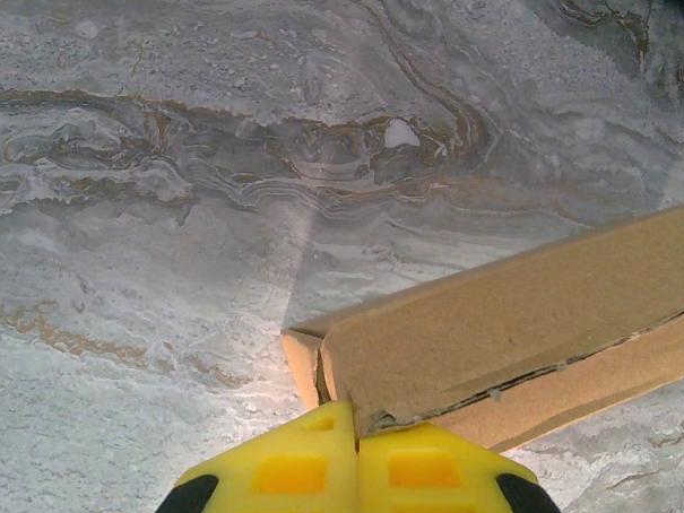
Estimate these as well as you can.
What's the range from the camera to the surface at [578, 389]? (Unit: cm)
around 10.8 centimetres
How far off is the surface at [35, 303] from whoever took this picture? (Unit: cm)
around 21.5 centimetres
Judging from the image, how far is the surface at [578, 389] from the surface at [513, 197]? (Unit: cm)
around 18.6 centimetres
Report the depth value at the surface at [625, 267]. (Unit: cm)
around 12.1 centimetres
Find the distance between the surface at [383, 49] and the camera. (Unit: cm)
around 27.0 centimetres
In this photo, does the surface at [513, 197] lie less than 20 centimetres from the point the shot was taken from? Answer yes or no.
no
